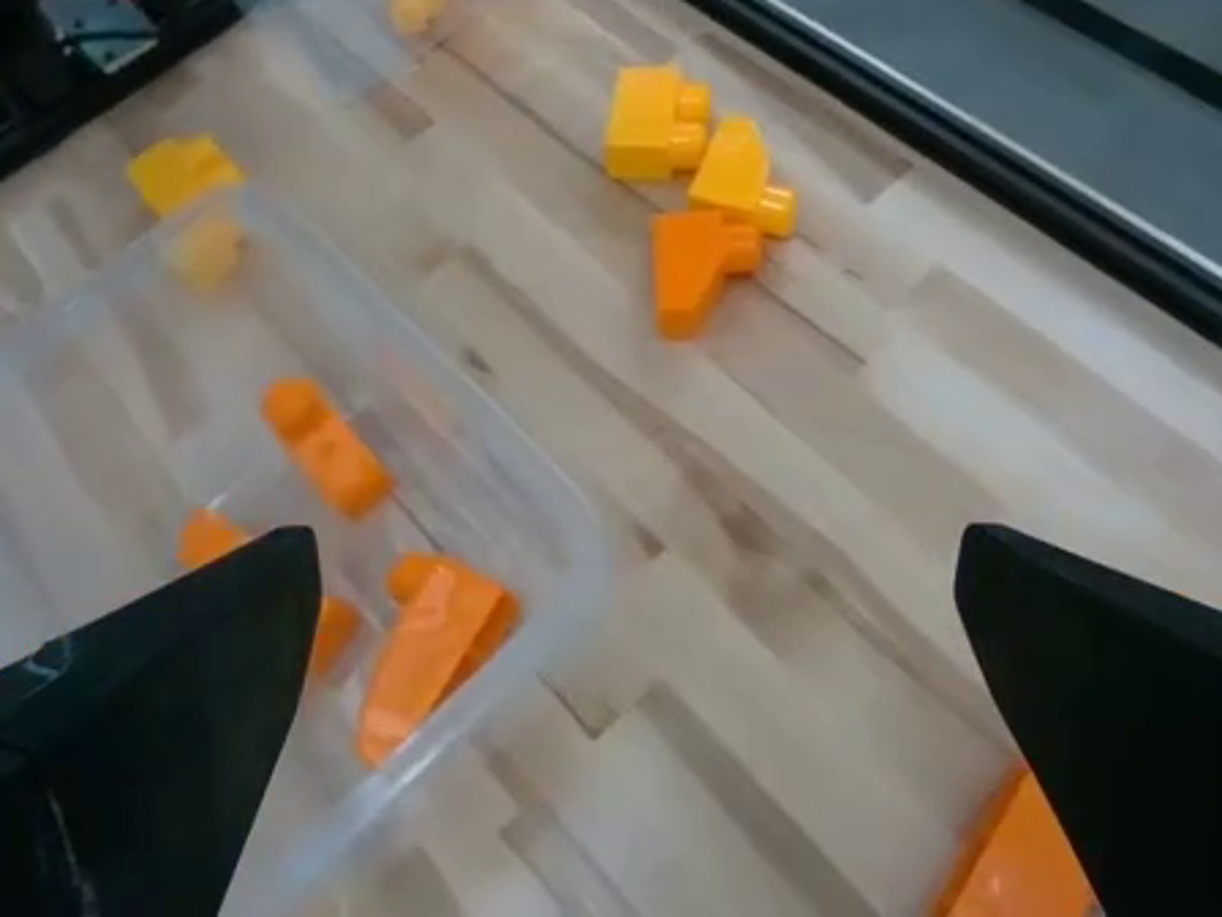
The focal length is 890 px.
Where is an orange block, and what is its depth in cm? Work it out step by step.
Location: (703, 246)
Endpoints: (707, 210), (707, 319)
Size in pixels = 319 - 210 = 109 px
True size ~ 6.0 cm
Depth = focal length * true size / size in pixels = 890 * 6.0 / 109 = 49.0 cm
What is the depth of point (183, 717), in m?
0.074
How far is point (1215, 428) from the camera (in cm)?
42.3
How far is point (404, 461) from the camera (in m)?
0.481
